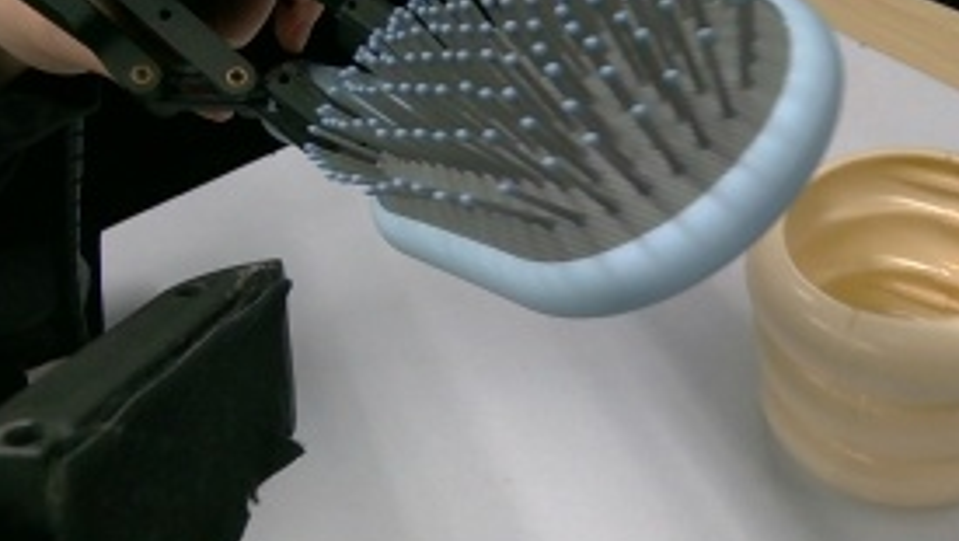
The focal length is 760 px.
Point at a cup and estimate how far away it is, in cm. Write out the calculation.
Position in the image: (911, 256)
Opposite edges: (853, 492), (938, 150)
Size in pixels = sqrt((938 - 853)**2 + (492 - 150)**2) = 352 px
True size ~ 12.5 cm
Depth = focal length * true size / size in pixels = 760 * 12.5 / 352 = 27.0 cm
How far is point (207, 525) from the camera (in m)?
0.070
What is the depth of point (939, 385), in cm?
22.2
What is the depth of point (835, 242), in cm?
28.7
